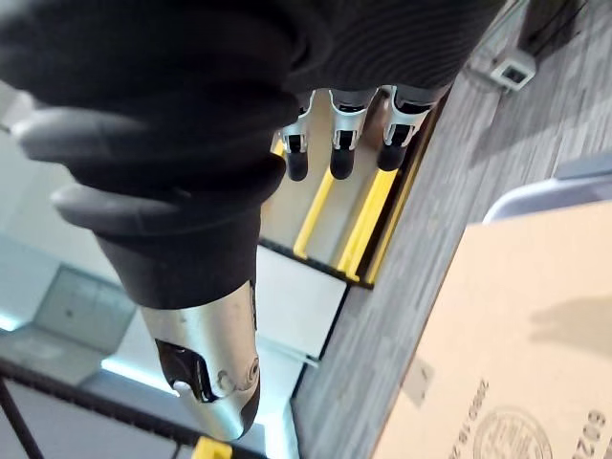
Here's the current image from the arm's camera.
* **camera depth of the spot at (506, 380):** 21 centimeters.
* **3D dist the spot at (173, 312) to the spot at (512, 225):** 30 centimeters.
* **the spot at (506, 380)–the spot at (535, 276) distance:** 8 centimeters.
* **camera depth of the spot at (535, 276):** 22 centimeters.
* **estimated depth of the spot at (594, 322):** 17 centimeters.
